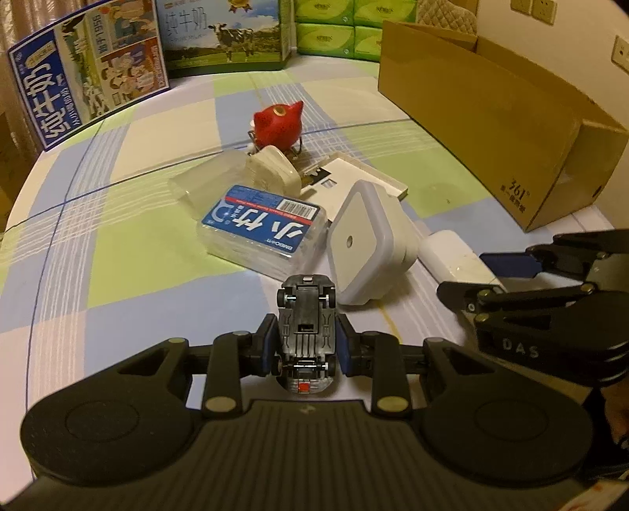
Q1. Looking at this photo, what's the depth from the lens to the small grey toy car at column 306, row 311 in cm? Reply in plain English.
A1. It's about 14.8 cm away.

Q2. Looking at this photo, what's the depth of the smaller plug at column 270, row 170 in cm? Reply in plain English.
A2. It's about 22.5 cm away.

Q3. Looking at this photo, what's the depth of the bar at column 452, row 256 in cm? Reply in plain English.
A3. It's about 19.8 cm away.

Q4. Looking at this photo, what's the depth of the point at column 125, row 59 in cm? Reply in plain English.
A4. It's about 36.0 cm away.

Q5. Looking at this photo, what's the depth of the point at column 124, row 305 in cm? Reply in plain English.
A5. It's about 19.0 cm away.

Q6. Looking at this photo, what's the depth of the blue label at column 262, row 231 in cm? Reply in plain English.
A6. It's about 19.4 cm away.

